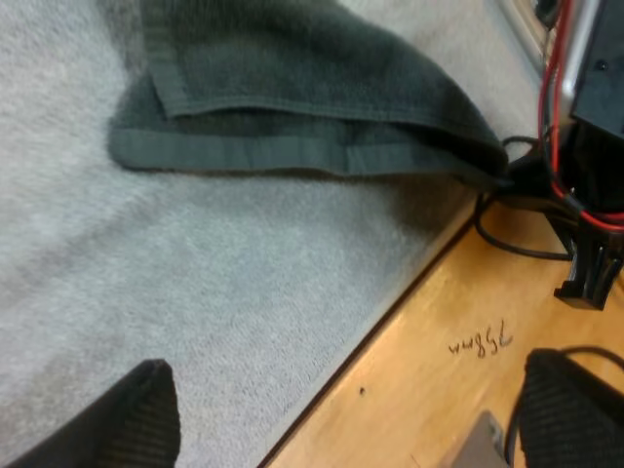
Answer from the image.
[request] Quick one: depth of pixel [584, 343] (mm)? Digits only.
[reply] 513
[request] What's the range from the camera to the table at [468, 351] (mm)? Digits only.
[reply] 428
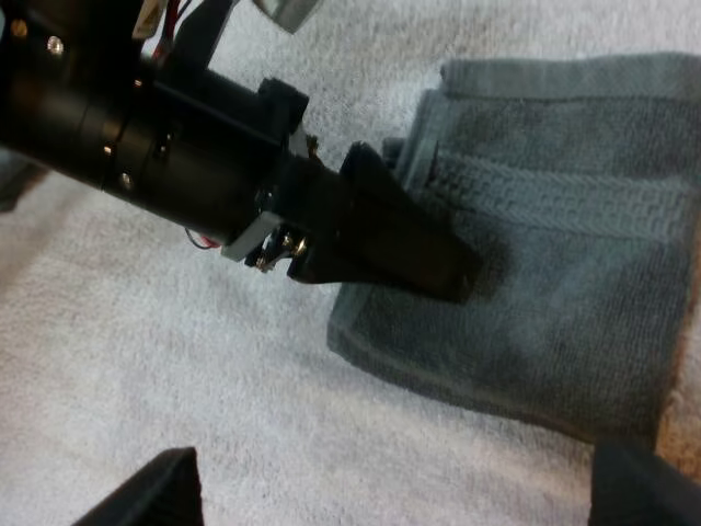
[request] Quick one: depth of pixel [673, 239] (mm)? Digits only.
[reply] 285
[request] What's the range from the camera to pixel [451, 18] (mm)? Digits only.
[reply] 355
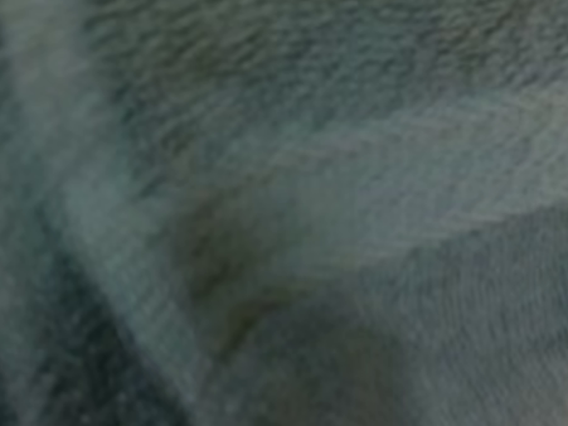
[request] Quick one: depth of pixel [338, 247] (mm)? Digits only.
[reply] 119
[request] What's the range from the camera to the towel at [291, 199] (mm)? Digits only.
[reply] 113
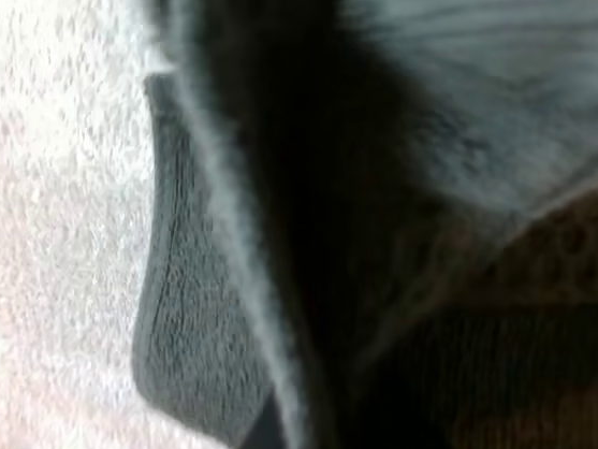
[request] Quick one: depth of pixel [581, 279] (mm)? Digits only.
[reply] 126
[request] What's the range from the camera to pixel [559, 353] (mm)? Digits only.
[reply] 130
